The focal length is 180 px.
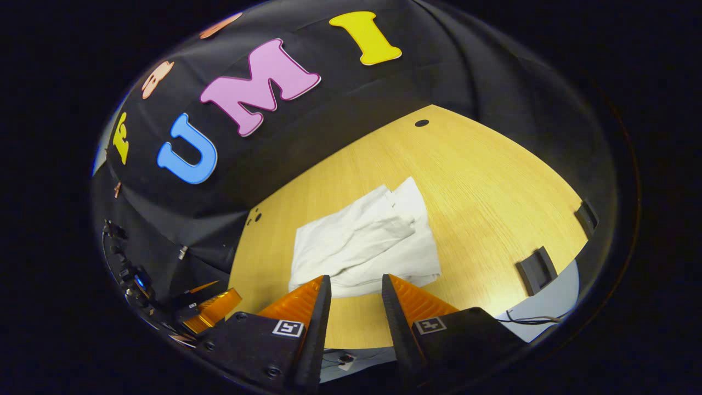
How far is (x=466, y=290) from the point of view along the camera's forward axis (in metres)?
0.192

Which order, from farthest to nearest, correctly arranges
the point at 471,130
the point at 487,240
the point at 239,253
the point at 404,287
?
1. the point at 239,253
2. the point at 471,130
3. the point at 487,240
4. the point at 404,287

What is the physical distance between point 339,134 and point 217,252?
990 mm

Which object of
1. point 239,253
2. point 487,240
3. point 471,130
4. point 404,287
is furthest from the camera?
point 239,253

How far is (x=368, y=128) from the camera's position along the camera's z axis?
638 millimetres

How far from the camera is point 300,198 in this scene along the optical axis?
628 mm

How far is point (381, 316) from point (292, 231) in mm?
393

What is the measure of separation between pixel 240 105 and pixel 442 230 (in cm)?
68.3

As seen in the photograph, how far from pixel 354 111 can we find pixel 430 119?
284 millimetres

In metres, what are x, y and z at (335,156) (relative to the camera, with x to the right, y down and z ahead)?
(-0.064, -0.208, 0.691)

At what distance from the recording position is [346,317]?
259mm

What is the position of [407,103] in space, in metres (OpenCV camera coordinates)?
(0.223, -0.441, 0.576)

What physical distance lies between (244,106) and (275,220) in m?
0.488

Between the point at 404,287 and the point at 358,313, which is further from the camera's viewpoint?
the point at 358,313

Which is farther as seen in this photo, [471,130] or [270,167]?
[270,167]

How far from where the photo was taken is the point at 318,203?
54.8 centimetres

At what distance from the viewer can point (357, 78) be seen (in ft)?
1.485

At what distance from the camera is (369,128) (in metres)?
0.639

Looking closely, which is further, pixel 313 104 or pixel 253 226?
pixel 253 226

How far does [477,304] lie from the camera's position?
164 mm

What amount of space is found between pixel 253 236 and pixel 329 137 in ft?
1.804

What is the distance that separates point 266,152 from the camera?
595 mm

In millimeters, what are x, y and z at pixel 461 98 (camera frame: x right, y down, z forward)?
(482, -515, 532)
